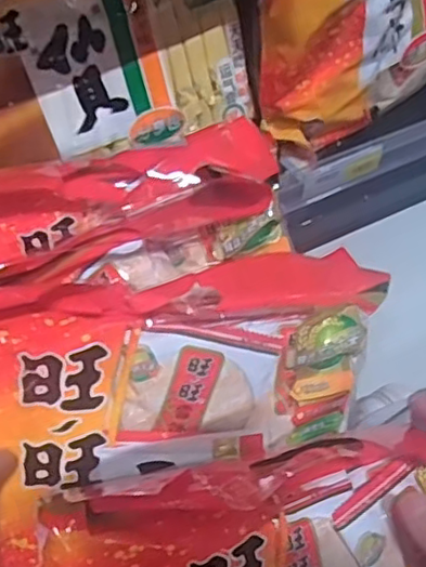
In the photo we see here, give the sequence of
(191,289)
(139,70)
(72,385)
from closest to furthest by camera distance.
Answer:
1. (72,385)
2. (191,289)
3. (139,70)

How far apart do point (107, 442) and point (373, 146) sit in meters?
0.39

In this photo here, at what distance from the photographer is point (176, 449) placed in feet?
1.10

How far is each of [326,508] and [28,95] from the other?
1.195 feet

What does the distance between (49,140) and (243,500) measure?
348 millimetres

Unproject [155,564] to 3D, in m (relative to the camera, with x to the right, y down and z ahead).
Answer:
(-0.025, 0.123, 0.284)

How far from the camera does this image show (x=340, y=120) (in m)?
0.62

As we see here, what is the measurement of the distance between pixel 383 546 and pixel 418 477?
48mm

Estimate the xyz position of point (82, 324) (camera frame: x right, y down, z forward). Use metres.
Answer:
(-0.060, 0.020, 0.317)

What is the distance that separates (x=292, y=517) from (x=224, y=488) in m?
0.04

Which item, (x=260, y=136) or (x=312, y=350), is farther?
(x=260, y=136)

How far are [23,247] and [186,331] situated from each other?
0.609ft

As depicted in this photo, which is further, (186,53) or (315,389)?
(186,53)

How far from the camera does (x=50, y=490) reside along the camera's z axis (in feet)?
1.05

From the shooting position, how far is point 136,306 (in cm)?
32.7

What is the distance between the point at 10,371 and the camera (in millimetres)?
307

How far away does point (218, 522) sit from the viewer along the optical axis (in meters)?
0.30

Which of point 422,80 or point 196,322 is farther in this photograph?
point 422,80

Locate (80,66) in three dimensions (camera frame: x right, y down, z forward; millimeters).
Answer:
(-95, -155, 517)

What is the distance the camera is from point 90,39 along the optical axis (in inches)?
20.07

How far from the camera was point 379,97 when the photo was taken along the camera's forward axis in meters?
0.63

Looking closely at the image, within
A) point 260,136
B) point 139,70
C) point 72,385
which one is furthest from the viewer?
point 139,70

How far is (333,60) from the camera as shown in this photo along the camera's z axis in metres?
0.56
